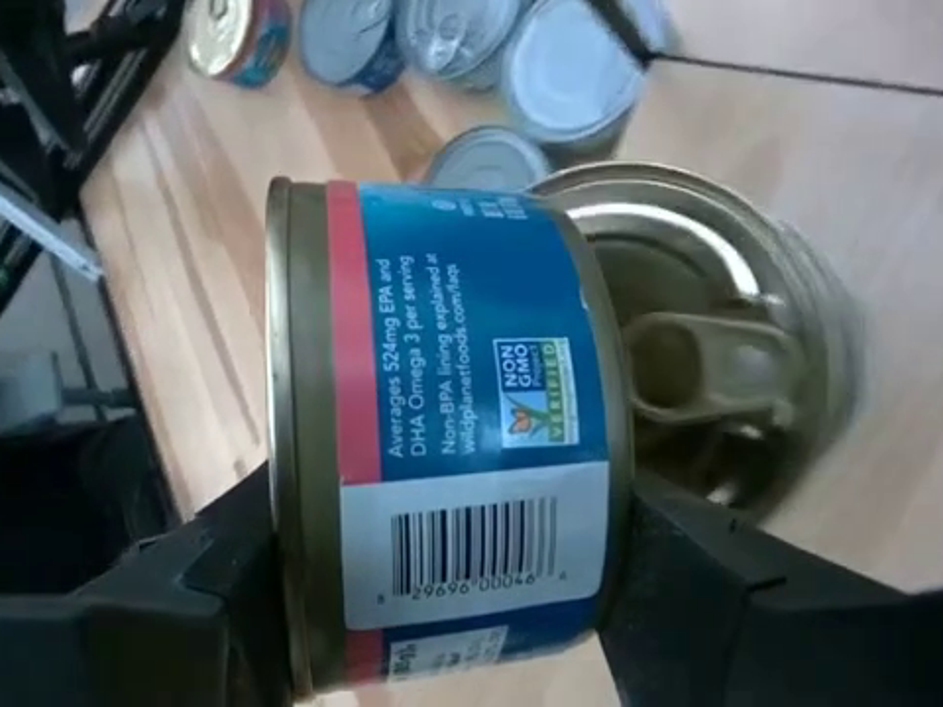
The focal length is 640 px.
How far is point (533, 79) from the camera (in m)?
0.337
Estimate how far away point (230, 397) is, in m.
0.546
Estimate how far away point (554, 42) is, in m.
0.329
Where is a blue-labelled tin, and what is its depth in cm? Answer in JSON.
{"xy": [433, 425], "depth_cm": 7.6}
